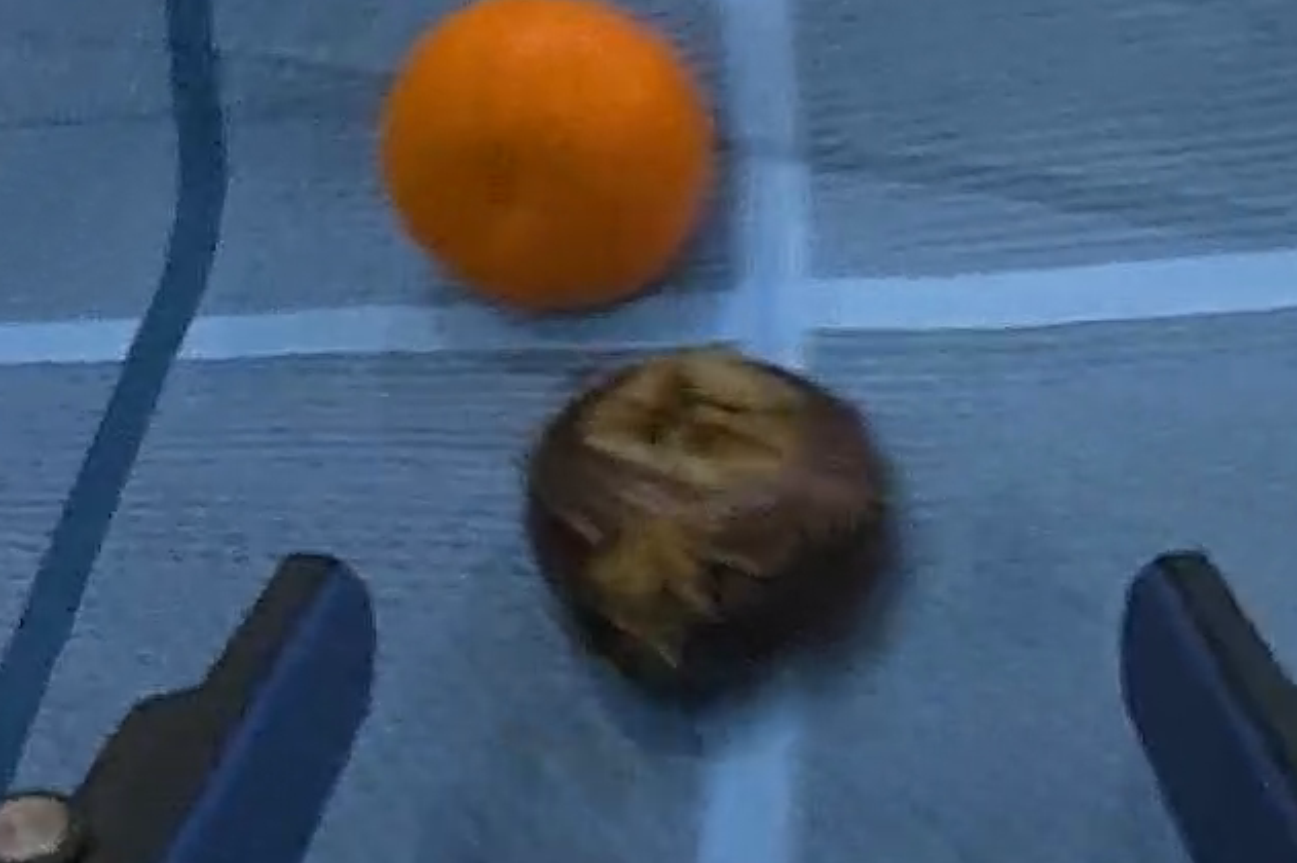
Q: How far should the jaws open to grab the dark brown fruit at pixel (699,498)? Report lengths in centimetres. No need to be exact. Use a full sentence.
A: A gripper closing on the dark brown fruit at pixel (699,498) needs an opening of about 4 cm.
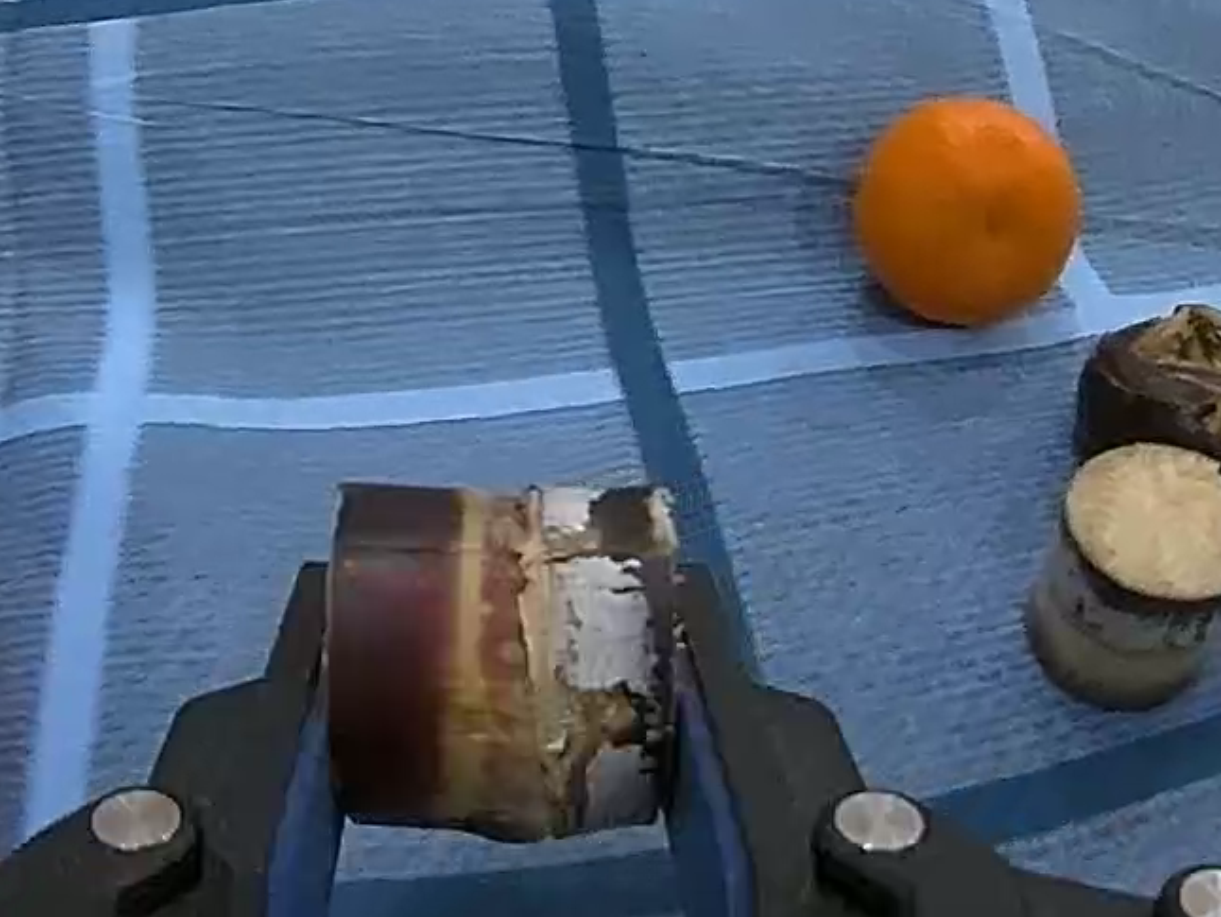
Q: How far should the jaws open to grab the dark cut sugarcane stub at pixel (496,632)? Report lengths in centimetres. No need to be exact. Use a full sentence.
A: A gripper closing on the dark cut sugarcane stub at pixel (496,632) needs an opening of about 3 cm.
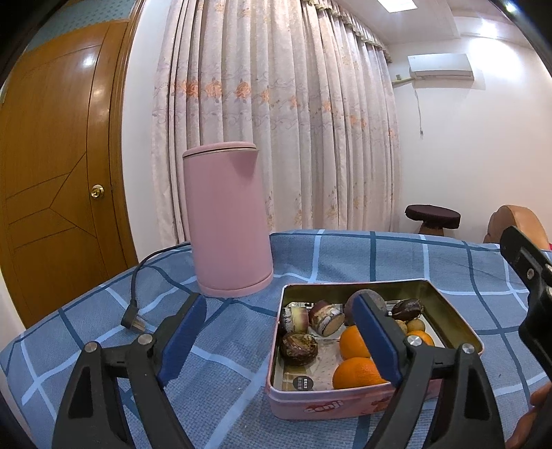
Q: How far should the jaws open to grab the tall pink cylinder at pixel (225,201)? Report lengths in centimetres. No need to be exact. Use a full sentence.
A: A gripper closing on the tall pink cylinder at pixel (225,201) needs an opening of about 12 cm.
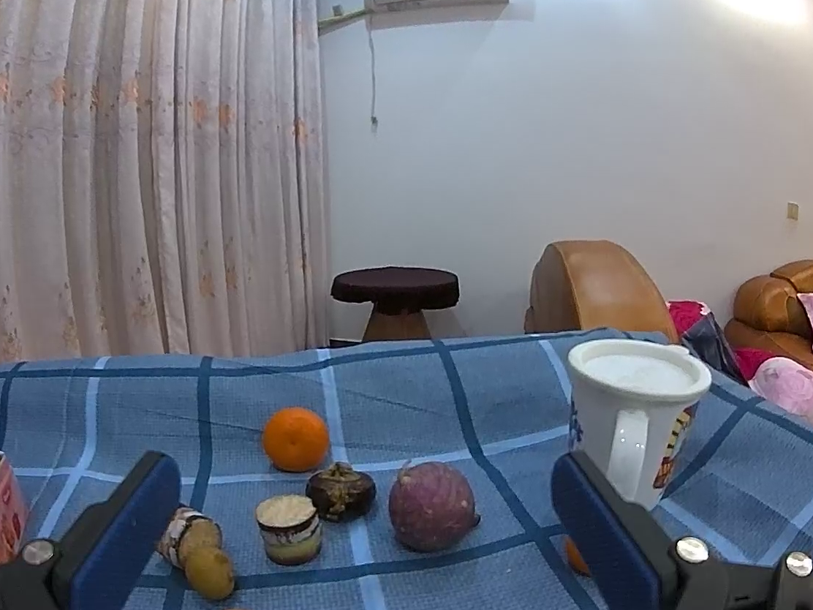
Q: How far should the jaws open to grab the small orange at pixel (297,440)? Report lengths in centimetres. No need to be exact. Use a full sentence.
A: A gripper closing on the small orange at pixel (297,440) needs an opening of about 5 cm.
